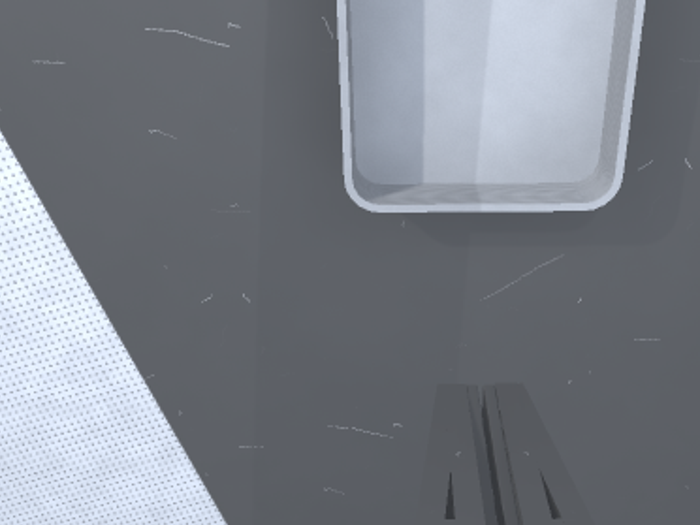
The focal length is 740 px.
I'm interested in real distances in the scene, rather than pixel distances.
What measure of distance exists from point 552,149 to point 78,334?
4.435 feet

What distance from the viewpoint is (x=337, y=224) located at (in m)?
0.35

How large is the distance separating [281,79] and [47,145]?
0.361 feet

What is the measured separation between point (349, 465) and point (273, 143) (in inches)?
7.25

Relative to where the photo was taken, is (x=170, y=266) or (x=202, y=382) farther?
(x=202, y=382)

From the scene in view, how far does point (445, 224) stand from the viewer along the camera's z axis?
34.4 cm

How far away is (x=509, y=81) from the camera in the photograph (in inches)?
12.26

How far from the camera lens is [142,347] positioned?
0.38 meters

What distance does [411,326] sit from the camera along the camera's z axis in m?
0.37

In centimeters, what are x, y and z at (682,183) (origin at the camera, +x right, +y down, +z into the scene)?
(15.1, -3.6, 32.8)

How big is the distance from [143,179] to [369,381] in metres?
0.15

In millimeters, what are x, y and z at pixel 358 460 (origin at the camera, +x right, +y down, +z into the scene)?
(5, 108, 407)

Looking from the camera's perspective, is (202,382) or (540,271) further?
(202,382)

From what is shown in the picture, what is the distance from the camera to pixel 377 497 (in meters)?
0.42

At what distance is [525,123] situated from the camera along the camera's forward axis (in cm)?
31.8

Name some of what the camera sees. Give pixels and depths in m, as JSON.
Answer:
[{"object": "tray", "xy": [488, 51], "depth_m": 0.307}]

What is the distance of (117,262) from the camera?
1.191 feet
